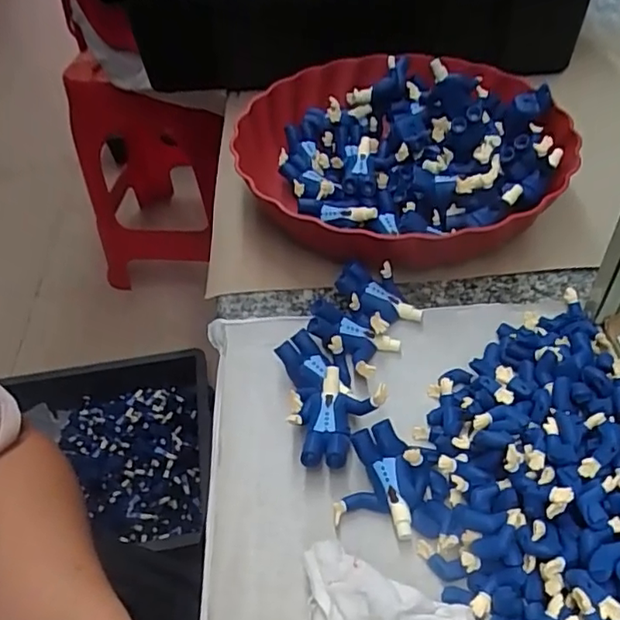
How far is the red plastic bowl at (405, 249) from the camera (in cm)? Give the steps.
Endpoints: (230, 153), (581, 164)
Actual size ≈ 26.3 cm
Size in pixels = √((581 - 230)² + (164 - 153)²) = 351 px
Focal length ≈ 580 px
Distance = focal length · actual size / size in pixels = 580 · 26.3 / 351 = 43.5 cm
